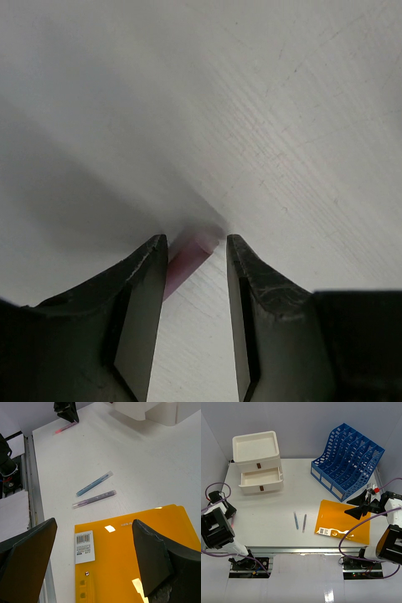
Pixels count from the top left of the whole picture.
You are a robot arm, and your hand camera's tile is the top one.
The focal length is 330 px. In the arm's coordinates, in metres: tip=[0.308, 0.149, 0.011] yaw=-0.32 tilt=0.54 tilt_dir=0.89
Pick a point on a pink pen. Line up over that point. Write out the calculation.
Pink pen: at (189, 252)
Spot straight below the gripper: (195, 241)
Error right in the image ≈ -0.003 m
Error up in the image ≈ -0.002 m
Image right, in the arm's axes = (cos(yaw), sin(yaw)) = (cos(-0.32), sin(-0.32)) = (0.949, -0.315)
Image up, in the arm's axes = (-sin(yaw), cos(yaw)) = (0.315, 0.949)
Move = error right × image right + error up × image up = -0.003 × (0.949, -0.315) + (-0.002) × (0.315, 0.949) = (-0.003, -0.001) m
New position = tip + move = (0.308, 0.149) + (-0.003, -0.001) = (0.305, 0.148) m
Length of the move = √((-0.003)² + (-0.001)²) = 0.003 m
Lined up to begin with (within 0.02 m)? 0.003 < 0.02, so yes
